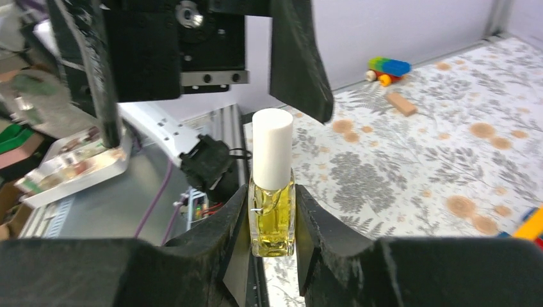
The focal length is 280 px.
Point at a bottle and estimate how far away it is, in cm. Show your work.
Location: (272, 193)
Endpoints: (249, 183), (294, 182)
Size in pixels = √((294 - 249)² + (183 - 182)²) = 45 px
Actual size ≈ 1.9 cm
Depth = focal length × actual size / size in pixels = 280 × 1.9 / 45 = 11.8 cm
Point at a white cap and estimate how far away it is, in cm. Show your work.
Location: (272, 119)
Endpoints: (272, 108), (272, 189)
Size in pixels = 189 - 108 = 81 px
Actual size ≈ 3.2 cm
Depth = focal length × actual size / size in pixels = 280 × 3.2 / 81 = 11.1 cm
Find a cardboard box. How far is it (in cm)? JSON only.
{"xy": [6, 195], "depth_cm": 181.2}
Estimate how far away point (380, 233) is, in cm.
44.9
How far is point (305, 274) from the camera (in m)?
0.088
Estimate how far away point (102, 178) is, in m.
0.702
